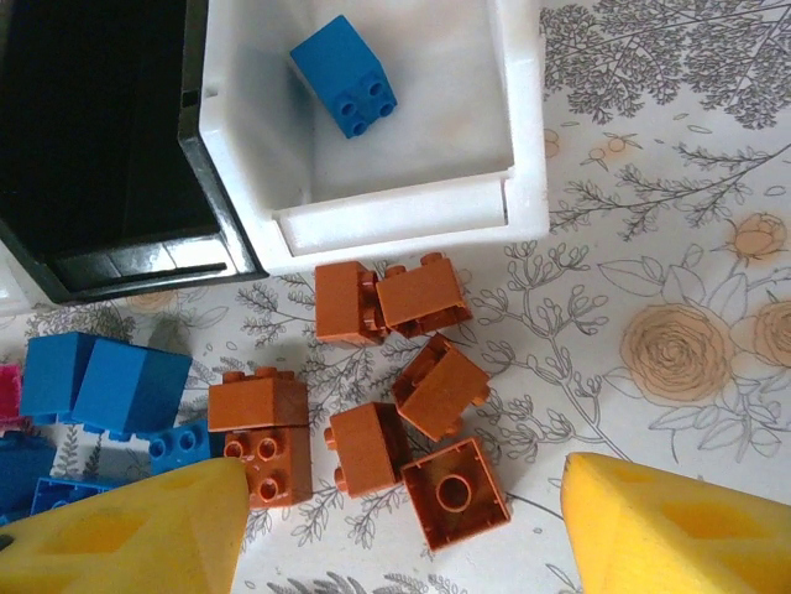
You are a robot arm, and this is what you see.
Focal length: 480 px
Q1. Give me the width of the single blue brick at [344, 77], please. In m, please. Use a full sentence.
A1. Measured across, the single blue brick at [344, 77] comes to 0.032 metres.

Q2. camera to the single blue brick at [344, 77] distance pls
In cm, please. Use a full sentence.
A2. Relative to the camera, the single blue brick at [344, 77] sits at a depth of 22.0 centimetres.

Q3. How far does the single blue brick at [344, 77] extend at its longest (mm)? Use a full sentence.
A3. Tip to tip, the single blue brick at [344, 77] measures about 48 millimetres.

